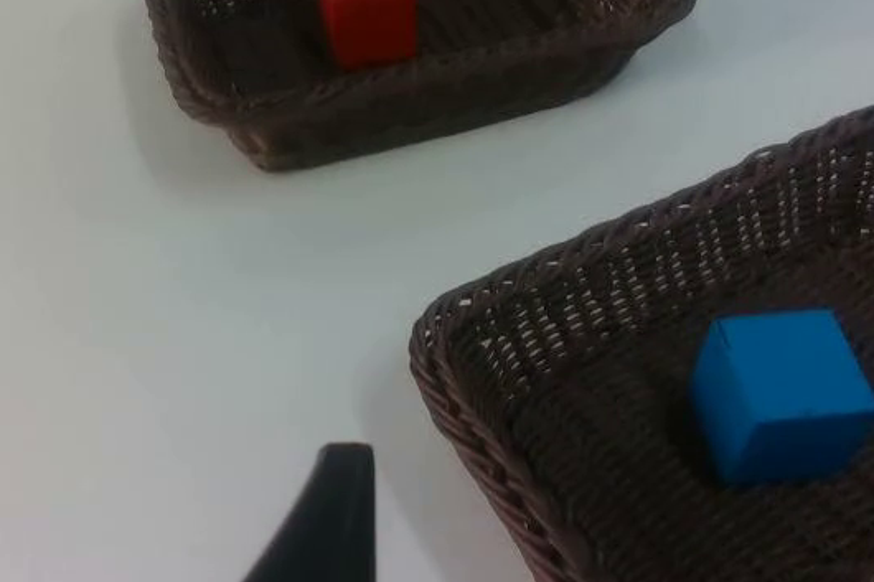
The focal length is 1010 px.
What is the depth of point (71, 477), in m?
0.452
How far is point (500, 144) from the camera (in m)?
0.581
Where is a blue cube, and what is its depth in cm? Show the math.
Pixel: (785, 404)
Edges: (777, 314), (792, 480)
Apparent span = √((792 - 777)² + (480 - 314)²) = 167 px
True span ≈ 7.0 cm
Distance = focal length · true span / apparent span = 1010 · 7.0 / 167 = 42.3 cm
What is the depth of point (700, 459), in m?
0.433
